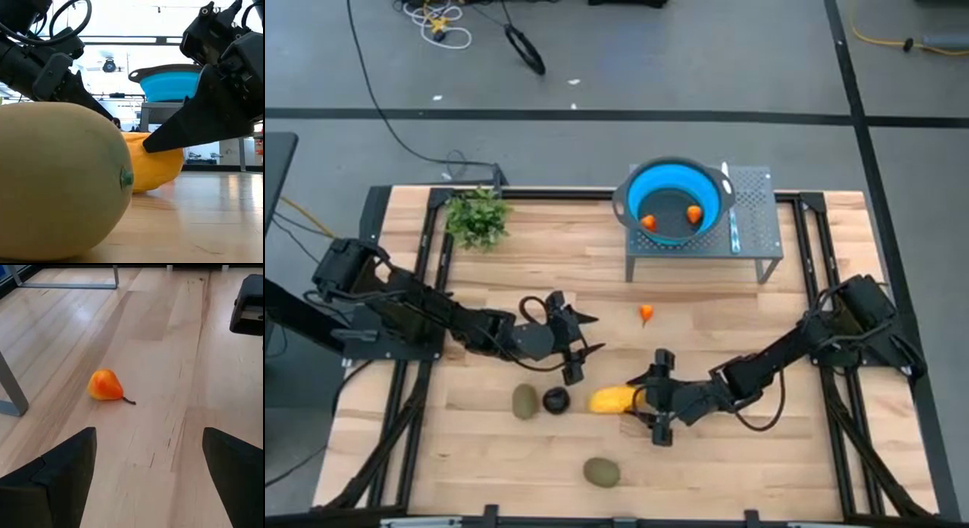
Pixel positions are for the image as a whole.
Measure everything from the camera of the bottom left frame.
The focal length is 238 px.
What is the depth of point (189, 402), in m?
0.237
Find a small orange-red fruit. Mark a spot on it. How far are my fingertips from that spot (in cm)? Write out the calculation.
Where the fingertips would meet: pixel (151, 440), depth ~ 11.0 cm
Small orange-red fruit: pixel (106, 385), depth ~ 23.3 cm
Forward = object depth - fingertip depth = 23.3 - 11.0 = 12.3 cm
Right of the fingertips ~ -3.3 cm
Down from the fingertips ~ -3.2 cm
Distance = sqrt(forward**2 + right**2 + down**2) = sqrt(12.3**2 + (-3.3)**2 + (-3.2)**2) = 13.1 cm
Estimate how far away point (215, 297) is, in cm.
38.3
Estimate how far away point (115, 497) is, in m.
0.179
